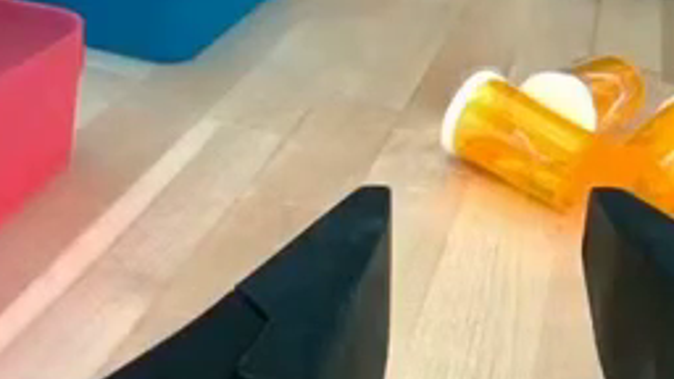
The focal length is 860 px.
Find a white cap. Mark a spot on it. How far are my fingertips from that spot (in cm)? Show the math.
Where the fingertips would meet: pixel (489, 237), depth ≈ 11.0 cm
White cap: pixel (551, 88), depth ≈ 41.8 cm
Ahead = object depth - fingertip depth = 41.8 - 11.0 = 30.8 cm
Right of the fingertips ≈ 5.9 cm
Down from the fingertips ≈ -1.9 cm
Total distance = √(ahead² + right² + down²) = √(30.8² + 5.9² + (-1.9)²) = 31.4 cm
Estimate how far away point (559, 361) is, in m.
0.324
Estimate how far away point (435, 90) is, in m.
0.514
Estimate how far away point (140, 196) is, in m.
0.384
